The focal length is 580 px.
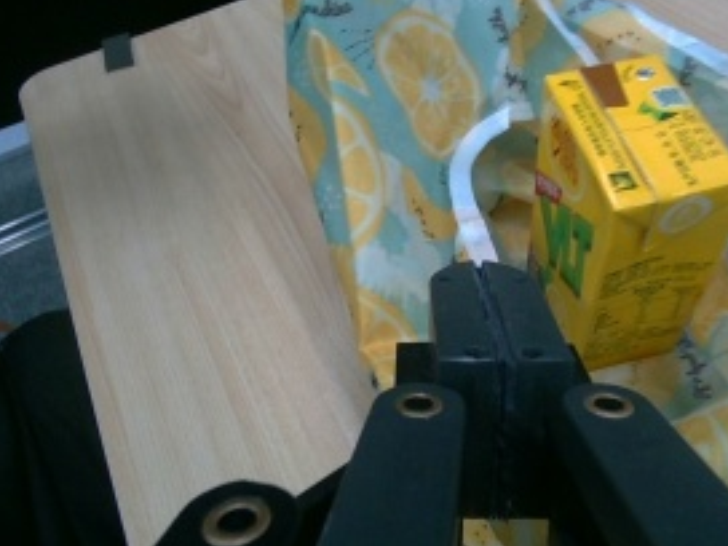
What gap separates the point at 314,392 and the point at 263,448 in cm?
3.0

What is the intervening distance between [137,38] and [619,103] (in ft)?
1.347

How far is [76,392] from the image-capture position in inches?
14.89

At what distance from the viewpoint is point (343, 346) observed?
26.3 centimetres

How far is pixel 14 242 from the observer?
131.3cm

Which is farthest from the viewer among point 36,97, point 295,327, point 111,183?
point 36,97

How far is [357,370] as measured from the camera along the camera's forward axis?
254 millimetres

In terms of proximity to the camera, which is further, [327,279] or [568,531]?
[327,279]

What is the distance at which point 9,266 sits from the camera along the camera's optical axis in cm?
127.9

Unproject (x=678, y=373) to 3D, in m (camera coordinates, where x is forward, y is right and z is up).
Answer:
(0.207, 0.118, -0.038)

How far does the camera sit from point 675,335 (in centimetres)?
20.2

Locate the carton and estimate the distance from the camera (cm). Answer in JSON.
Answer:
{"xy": [630, 204], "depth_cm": 14.6}

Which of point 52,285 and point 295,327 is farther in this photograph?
point 52,285

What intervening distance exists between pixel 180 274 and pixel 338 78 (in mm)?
140

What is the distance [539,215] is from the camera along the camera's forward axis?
0.222m

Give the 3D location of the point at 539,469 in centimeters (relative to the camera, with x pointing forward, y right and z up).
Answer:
(7.9, 2.4, -2.7)

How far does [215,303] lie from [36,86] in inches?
10.56

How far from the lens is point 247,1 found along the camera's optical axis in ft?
1.570
